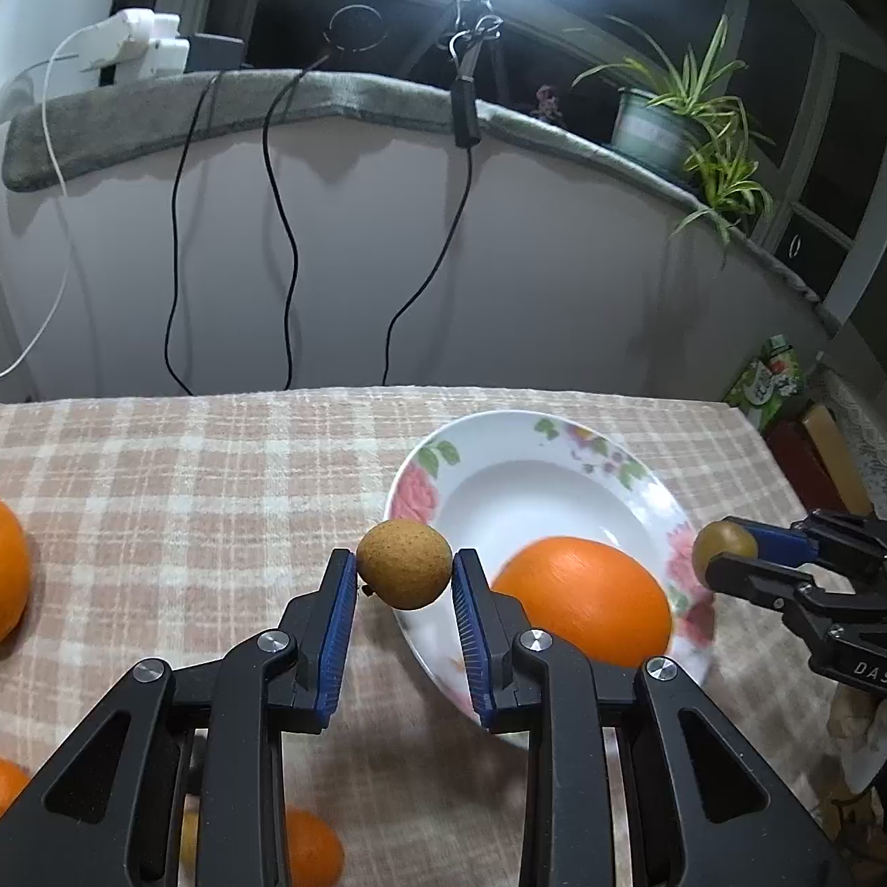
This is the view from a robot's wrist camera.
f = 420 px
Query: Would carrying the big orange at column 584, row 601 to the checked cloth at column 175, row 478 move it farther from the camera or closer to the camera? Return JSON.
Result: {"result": "farther"}
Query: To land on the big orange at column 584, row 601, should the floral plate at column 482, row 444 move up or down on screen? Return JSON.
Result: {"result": "down"}
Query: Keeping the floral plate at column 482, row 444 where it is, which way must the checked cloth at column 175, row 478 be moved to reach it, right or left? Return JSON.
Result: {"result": "right"}
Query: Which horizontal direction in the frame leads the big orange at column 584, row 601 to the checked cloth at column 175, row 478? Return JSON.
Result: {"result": "left"}
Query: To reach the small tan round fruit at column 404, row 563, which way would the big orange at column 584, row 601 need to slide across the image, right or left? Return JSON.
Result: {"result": "left"}
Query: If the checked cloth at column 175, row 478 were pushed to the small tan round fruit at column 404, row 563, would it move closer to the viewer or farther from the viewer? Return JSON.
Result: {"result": "closer"}
